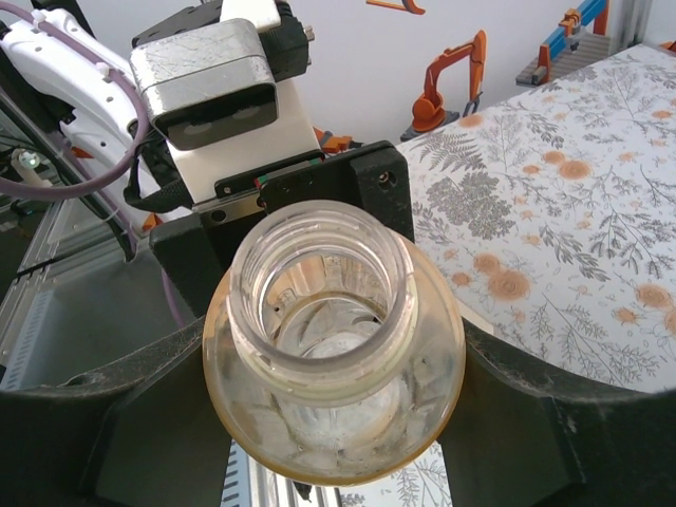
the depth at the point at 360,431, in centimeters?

9.2 cm or so.

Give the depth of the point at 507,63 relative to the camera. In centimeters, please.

I'd say 77.8 cm.

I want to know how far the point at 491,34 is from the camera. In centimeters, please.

It's about 73.2 cm away.

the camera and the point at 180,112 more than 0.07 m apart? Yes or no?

Yes

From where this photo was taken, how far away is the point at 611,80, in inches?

Close to 27.1 in.

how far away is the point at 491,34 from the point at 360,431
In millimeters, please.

They're about 813 mm apart.

